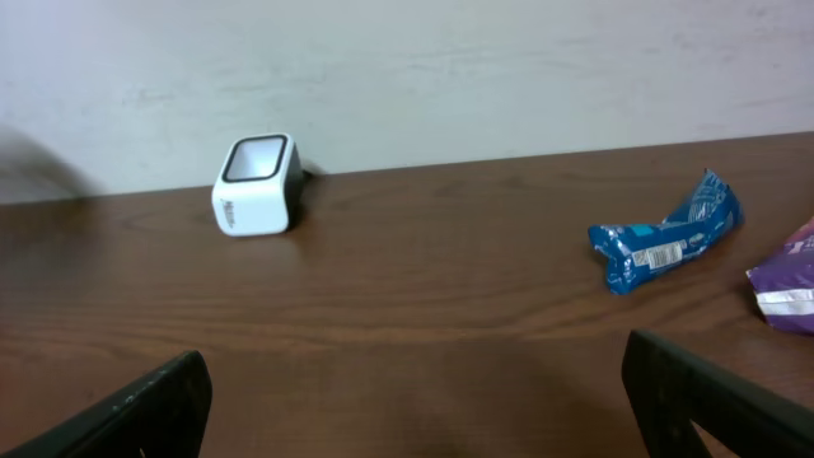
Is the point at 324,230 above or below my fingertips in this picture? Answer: The point at 324,230 appears above the fingertips in the picture.
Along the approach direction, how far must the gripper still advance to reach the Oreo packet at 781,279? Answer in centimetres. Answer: Approx. 17.3cm.
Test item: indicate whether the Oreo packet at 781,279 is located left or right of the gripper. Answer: That's right.
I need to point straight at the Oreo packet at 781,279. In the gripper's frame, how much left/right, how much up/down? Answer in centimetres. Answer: Shift 26.1cm to the right and 7.9cm down.
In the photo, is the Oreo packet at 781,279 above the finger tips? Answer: Yes.
